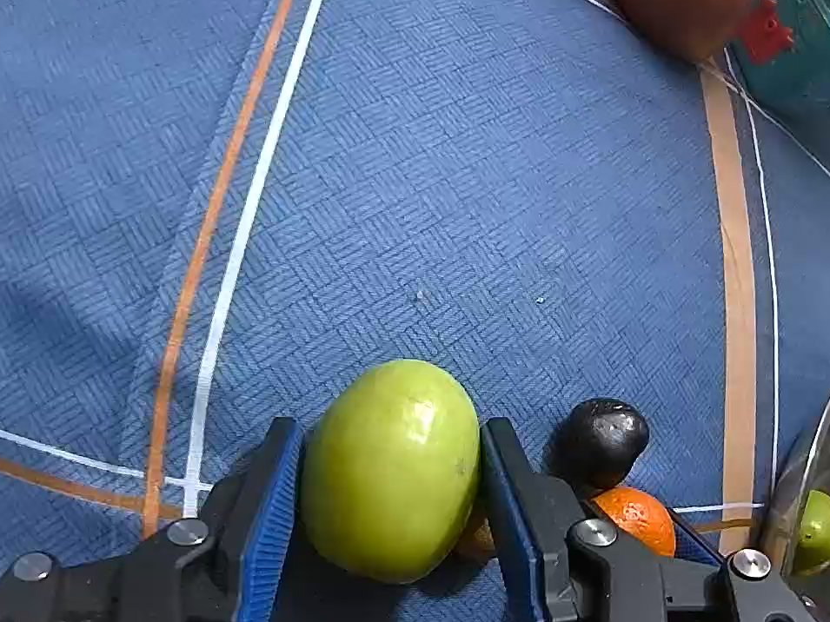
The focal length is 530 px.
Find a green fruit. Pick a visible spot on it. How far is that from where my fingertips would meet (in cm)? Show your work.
Where the fingertips would meet: at (382, 429), depth: about 13.1 cm
Green fruit: at (387, 492), depth: about 9.9 cm
Forward = object depth - fingertip depth = 9.9 - 13.1 = -3.2 cm
Right of the fingertips: about 0.1 cm
Down from the fingertips: about 0.5 cm
Straight-line distance = sqrt(forward^2 + right^2 + down^2) = sqrt((-3.2)^2 + 0.1^2 + 0.5^2) = 3.2 cm
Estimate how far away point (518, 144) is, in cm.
17.4
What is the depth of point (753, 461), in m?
0.181
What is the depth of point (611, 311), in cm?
17.0
